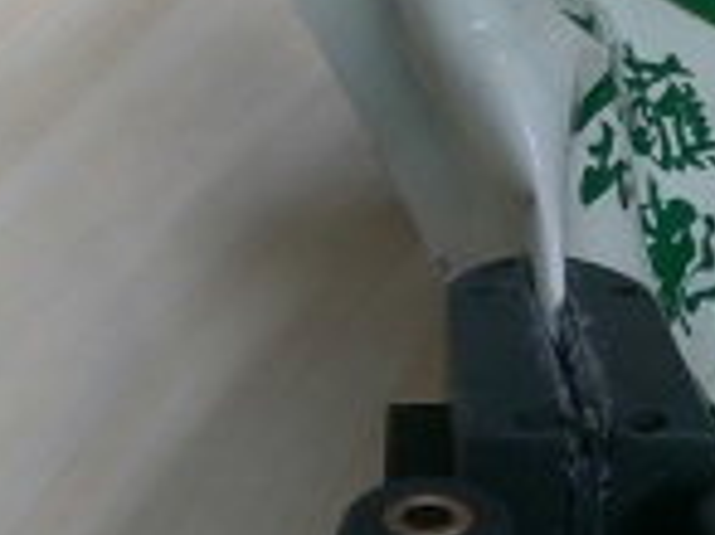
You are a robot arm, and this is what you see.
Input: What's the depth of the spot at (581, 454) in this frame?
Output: Around 0.081m.
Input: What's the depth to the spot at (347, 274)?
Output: Around 0.198m.
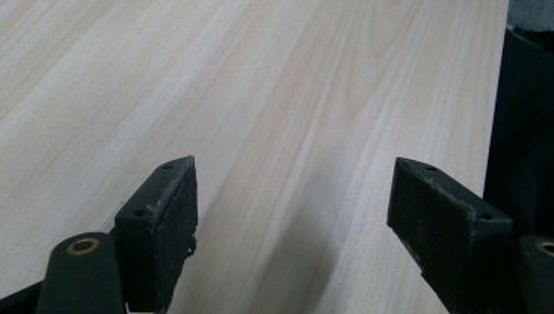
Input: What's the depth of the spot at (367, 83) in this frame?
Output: Around 0.161m.
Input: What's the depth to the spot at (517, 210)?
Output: Around 0.221m.
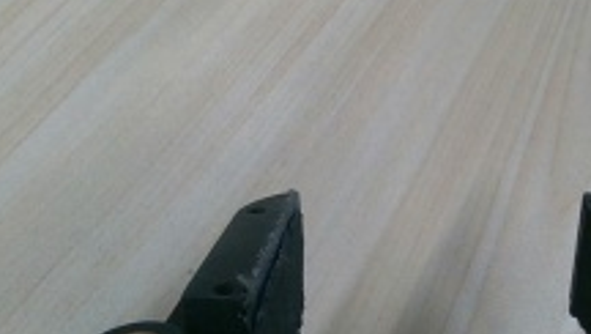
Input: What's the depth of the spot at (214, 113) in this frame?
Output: Around 0.154m.
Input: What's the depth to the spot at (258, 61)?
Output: Around 0.162m.
